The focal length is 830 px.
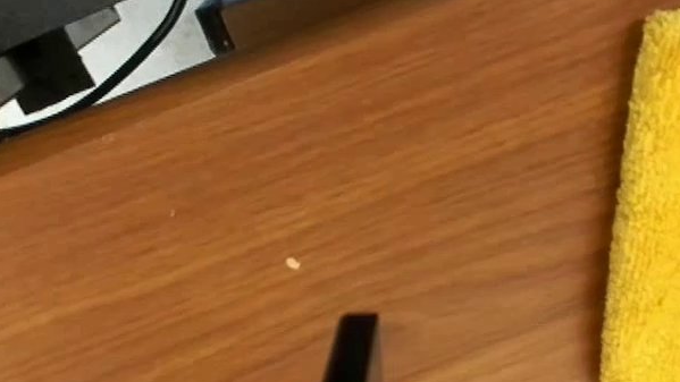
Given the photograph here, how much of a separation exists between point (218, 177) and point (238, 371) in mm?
85

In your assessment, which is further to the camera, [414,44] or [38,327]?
[38,327]

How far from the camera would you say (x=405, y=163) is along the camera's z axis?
31.0cm

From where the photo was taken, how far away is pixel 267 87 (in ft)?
0.98

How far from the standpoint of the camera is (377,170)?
0.31 m

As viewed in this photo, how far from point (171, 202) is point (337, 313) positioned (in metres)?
0.08

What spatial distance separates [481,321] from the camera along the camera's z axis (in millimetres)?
336

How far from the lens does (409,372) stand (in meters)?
0.34

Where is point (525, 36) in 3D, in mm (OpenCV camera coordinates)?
(64, -54, 287)

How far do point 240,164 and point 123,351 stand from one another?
96 mm

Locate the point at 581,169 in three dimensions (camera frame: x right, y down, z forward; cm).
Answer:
(9.2, -0.9, 31.0)

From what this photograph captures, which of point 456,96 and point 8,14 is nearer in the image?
point 456,96

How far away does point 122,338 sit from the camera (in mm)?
344

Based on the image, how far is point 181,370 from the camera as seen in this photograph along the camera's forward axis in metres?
0.35

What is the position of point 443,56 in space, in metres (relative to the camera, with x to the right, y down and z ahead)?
(0.036, -0.047, 0.292)

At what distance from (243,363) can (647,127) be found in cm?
18.5

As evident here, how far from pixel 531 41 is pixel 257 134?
102 millimetres

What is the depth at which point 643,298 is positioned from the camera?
1.028ft

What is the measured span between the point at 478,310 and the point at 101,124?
0.519 feet

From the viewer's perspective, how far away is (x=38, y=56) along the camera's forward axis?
14.40 inches
